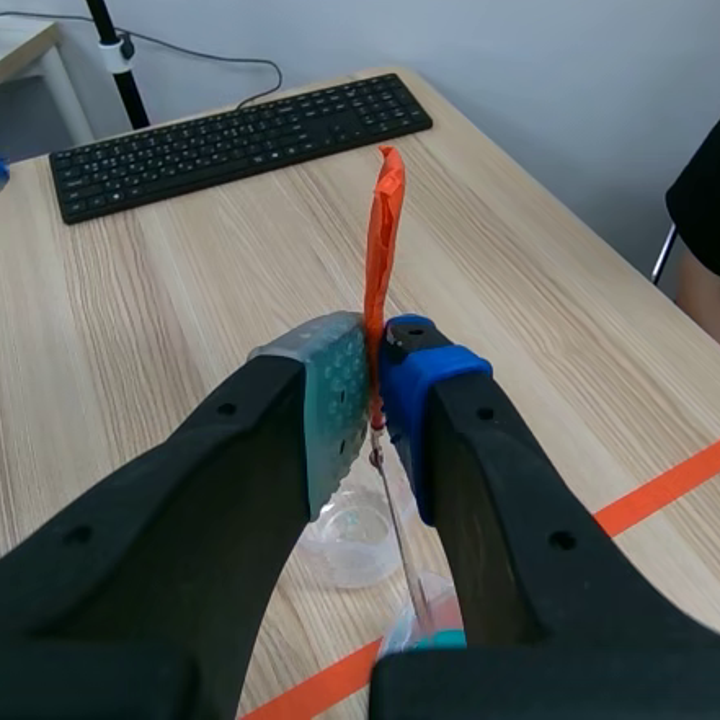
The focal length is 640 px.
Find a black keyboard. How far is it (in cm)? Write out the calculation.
Pixel: (118, 173)
Edges: (55, 190), (417, 102)
Span in the image = √((417 - 55)² + (190 - 102)²) = 373 px
Real span ≈ 41.8 cm
Distance = focal length · real span / span in the image = 640 · 41.8 / 373 = 71.7 cm
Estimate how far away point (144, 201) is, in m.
0.673
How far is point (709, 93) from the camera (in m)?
0.806
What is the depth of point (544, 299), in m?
0.591
